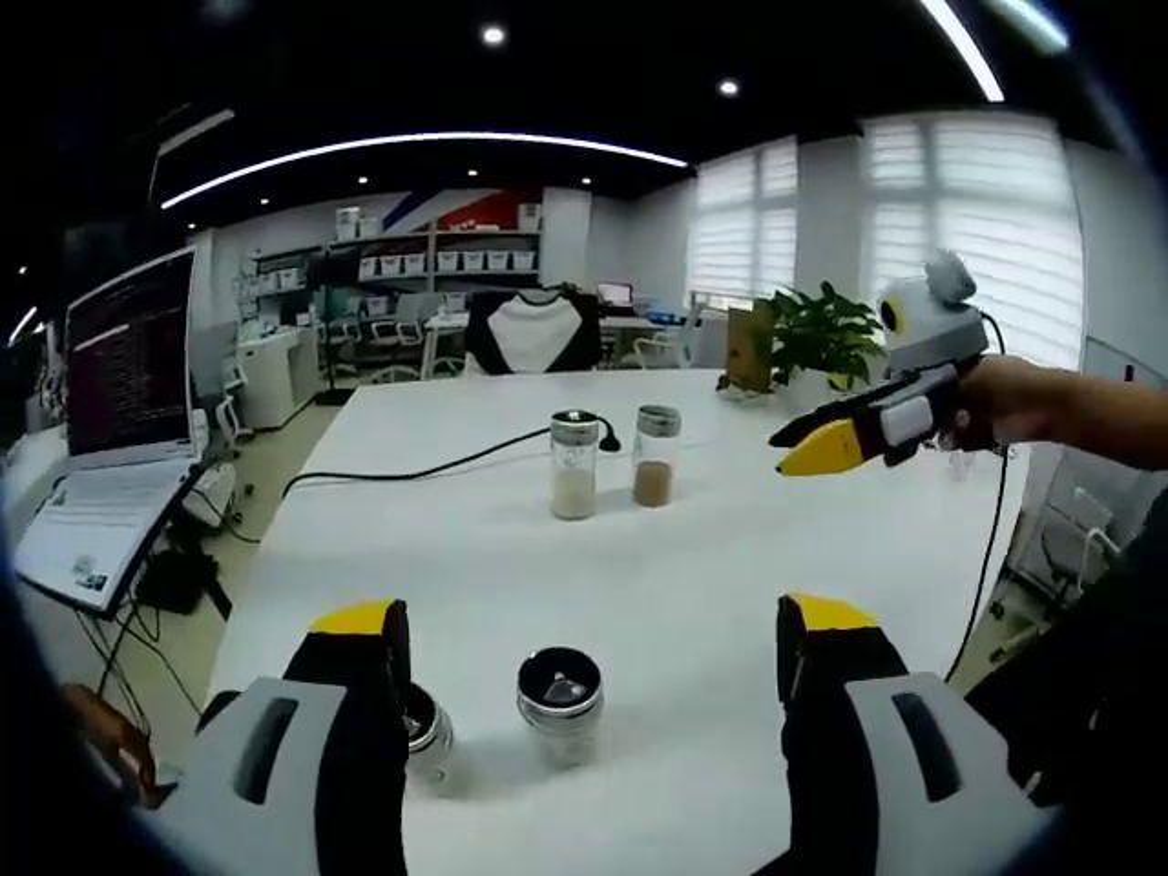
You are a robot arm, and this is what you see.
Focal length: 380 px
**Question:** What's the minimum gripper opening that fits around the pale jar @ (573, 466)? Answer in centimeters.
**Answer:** 5.2 centimeters.

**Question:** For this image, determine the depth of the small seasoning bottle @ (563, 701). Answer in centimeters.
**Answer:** 15.1 centimeters.

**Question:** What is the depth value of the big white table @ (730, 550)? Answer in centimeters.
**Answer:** 40.7 centimeters.

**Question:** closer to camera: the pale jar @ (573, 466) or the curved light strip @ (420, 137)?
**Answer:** The pale jar.

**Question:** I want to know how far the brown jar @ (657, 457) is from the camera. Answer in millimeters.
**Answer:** 472 millimeters.

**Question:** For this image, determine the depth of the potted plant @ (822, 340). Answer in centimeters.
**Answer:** 85.0 centimeters.

